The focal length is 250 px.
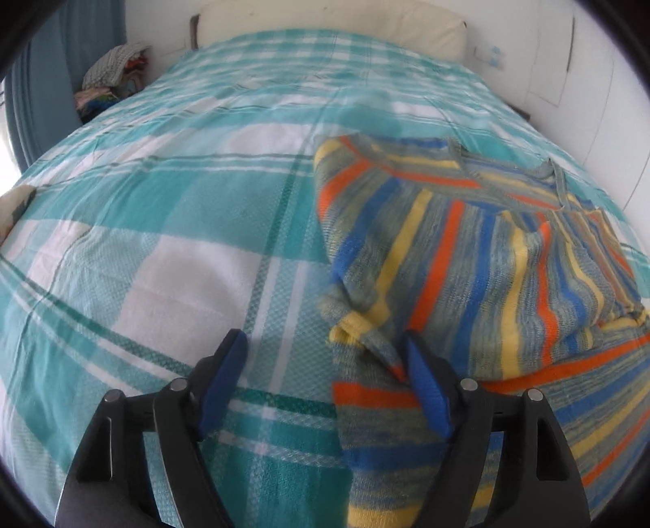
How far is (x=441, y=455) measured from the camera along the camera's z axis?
7.1 centimetres

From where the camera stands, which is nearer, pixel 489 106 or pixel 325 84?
pixel 325 84

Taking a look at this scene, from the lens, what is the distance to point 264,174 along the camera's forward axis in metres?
0.176

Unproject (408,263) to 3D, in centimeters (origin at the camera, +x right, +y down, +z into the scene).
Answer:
(4.5, -0.3, 12.5)

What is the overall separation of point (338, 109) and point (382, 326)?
285 millimetres

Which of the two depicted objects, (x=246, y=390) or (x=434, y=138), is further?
(x=434, y=138)

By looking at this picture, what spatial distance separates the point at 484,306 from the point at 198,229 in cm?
17.2

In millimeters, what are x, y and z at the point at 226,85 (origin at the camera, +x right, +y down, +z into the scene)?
(-246, -474, 483)

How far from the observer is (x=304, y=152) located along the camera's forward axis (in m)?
0.195

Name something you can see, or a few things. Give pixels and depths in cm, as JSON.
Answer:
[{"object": "striped sweater", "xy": [479, 260], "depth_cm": 12.8}, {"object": "checked teal-and-white bedspread", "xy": [171, 228], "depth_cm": 14.4}]

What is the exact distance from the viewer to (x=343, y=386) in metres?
0.090

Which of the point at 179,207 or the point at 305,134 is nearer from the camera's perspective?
the point at 179,207

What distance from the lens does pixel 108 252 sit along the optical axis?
0.420 feet

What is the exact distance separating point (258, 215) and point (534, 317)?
180 mm

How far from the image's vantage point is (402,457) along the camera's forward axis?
0.071 meters

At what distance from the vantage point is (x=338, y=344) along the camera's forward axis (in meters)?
0.100

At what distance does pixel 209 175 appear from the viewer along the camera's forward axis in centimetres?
17.7

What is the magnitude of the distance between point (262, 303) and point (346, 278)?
0.137 feet
